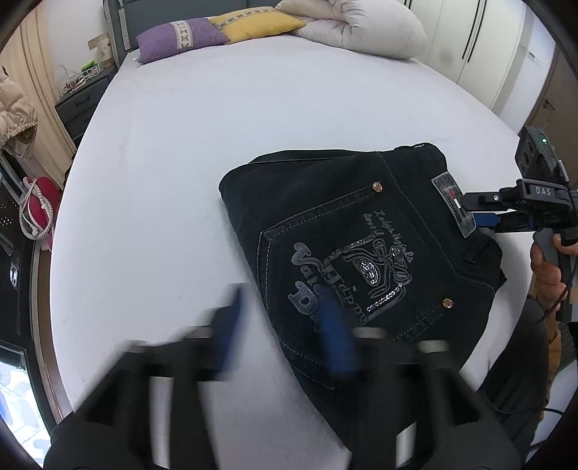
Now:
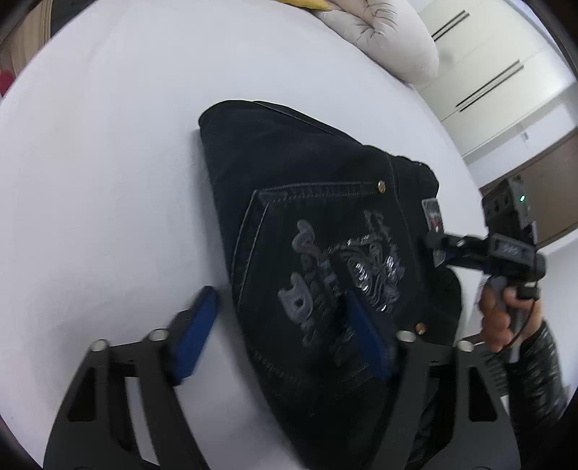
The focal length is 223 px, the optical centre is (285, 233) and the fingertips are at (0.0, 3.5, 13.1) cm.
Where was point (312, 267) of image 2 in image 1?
[313, 274]
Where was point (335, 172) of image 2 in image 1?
[324, 194]
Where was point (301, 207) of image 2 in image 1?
[297, 232]
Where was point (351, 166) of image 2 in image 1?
[341, 182]
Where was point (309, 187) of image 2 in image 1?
[301, 215]
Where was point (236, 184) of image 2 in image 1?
[248, 231]
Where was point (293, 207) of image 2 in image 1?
[290, 235]
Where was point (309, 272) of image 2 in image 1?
[311, 278]
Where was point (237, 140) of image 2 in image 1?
[244, 196]
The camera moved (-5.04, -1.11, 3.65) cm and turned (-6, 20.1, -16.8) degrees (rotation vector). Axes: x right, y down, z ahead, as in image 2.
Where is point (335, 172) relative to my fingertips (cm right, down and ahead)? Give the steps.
Match in image 1: (324, 194)
Lens distortion: small
With the camera's turn undone = (324, 194) rotated by (6, -20.1, 16.8) degrees = (259, 172)
Shift in x = 259 - 335 = -76 px
Pixels from centre = 259 - 285 = -26 px
Depth = (focal length · move right - pixels from centre · move ahead) / shift = (223 · (-5.04) - (-26) · 3.65) / (-76) = (-1123.92 - (-94.9)) / (-76) = -1029.02 / (-76) = 13.5 cm
Right of the camera ≈ 3.2 cm
Down from the camera ≈ -3.9 cm
Offset = (right, down, depth) - fingertips = (3.2, -3.9, 13.5) - (0.0, 3.5, 13.1) = (3.2, -7.4, 0.4) cm
Is that point where the fingertips would close? no
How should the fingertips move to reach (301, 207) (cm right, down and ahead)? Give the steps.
Match in image 1: (297, 232)
Lens distortion: small
With the camera's turn undone = (297, 232) rotated by (6, -20.1, 16.8) degrees = (221, 200)
Shift in x = 221 - 301 = -80 px
Pixels from centre = 221 - 285 = -64 px
Depth = (focal length · move right - pixels from centre · move ahead) / shift = (223 · (-5.04) - (-64) · 3.65) / (-80) = (-1123.92 - (-233.6)) / (-80) = -890.32 / (-80) = 11.1 cm
Right of the camera = (x - centre x) · depth / focal length = (301 - 285) · 11.1 / 223 = 0.8 cm
Down from the camera = (y - centre y) · depth / focal length = (207 - 233) · 11.1 / 223 = -1.3 cm
Offset = (right, down, depth) - fingertips = (0.8, -1.3, 11.1) - (0.0, 3.5, 13.1) = (0.8, -4.8, -2.0) cm
Is that point where the fingertips would close? no
